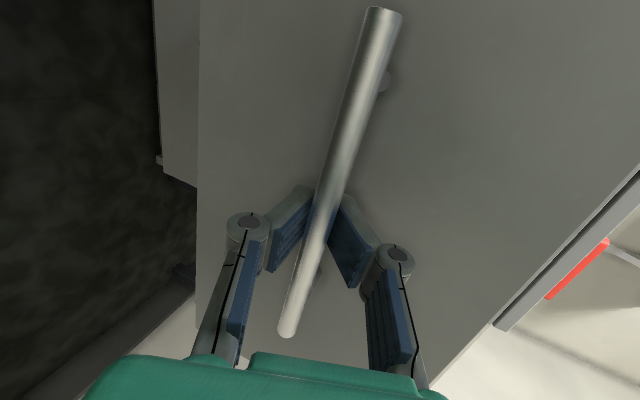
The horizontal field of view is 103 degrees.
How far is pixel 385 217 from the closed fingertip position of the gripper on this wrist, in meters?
0.04

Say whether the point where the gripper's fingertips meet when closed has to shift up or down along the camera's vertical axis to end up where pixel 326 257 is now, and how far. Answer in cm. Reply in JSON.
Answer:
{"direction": "down", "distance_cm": 3.1}

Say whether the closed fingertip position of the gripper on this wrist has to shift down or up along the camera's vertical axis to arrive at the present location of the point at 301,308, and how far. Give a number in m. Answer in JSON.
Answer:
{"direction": "down", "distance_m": 0.053}

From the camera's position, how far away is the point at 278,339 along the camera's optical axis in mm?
235

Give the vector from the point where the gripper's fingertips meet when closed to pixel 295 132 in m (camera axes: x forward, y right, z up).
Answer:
(0.021, -0.014, 0.047)

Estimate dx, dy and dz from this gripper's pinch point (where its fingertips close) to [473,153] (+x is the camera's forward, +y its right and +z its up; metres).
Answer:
(-0.007, 0.072, 0.030)

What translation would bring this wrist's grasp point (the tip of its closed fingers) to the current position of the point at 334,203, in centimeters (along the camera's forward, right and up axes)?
(-1.8, 0.6, 0.7)

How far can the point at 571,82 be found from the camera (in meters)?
0.10

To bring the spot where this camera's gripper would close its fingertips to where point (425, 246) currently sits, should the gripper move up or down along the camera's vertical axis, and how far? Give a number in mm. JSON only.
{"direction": "down", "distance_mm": 18}

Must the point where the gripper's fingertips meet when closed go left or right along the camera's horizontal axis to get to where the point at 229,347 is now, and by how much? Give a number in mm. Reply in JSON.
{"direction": "left", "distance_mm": 21}

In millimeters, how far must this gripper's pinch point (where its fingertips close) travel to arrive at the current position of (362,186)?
35

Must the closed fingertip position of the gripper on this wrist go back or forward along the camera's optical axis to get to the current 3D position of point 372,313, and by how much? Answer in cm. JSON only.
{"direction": "back", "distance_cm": 3.8}

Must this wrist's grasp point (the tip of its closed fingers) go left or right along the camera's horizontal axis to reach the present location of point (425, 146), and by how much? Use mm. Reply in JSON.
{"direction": "right", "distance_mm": 52}

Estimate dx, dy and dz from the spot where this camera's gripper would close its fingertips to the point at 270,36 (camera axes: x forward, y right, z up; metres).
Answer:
(0.005, -0.025, 0.093)

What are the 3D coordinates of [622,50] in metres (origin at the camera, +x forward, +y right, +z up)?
(0.091, 0.107, 0.053)

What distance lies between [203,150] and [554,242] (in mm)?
208

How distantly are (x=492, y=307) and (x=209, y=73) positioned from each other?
214 millimetres

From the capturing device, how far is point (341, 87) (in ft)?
0.42

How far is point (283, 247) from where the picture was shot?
0.10m

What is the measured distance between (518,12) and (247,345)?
1.013ft
